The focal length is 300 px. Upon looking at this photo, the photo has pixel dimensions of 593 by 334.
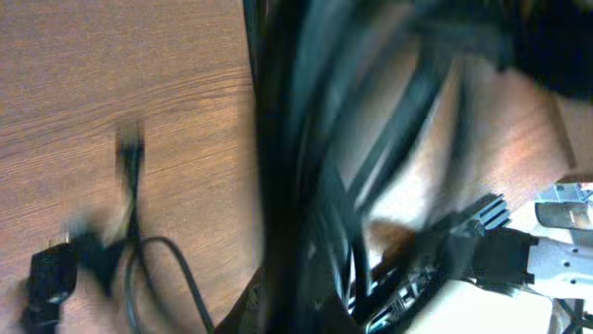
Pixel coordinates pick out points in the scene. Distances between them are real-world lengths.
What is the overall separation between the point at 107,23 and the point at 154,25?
52mm

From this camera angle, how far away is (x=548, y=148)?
0.728 m

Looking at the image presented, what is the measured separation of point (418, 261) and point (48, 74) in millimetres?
560

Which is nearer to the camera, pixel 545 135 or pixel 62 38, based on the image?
pixel 62 38

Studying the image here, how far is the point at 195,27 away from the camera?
15.95 inches

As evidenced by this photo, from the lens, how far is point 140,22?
1.235ft

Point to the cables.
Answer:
(306,139)

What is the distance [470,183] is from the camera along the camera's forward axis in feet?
1.952

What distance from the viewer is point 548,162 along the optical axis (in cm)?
72.1

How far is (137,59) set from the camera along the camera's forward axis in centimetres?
37.0

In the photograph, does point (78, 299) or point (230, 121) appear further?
point (230, 121)

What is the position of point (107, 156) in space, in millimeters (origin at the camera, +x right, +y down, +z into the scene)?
(-219, -13, 344)

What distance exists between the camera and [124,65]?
1.191ft

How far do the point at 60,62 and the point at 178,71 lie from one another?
0.125m

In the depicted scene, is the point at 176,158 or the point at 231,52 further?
the point at 231,52

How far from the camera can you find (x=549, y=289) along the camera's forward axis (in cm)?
35.0

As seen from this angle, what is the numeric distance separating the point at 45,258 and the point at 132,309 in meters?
0.104

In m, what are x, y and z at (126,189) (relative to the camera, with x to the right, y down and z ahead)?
(-0.199, 0.026, 0.349)

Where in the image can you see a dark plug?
(46, 279)
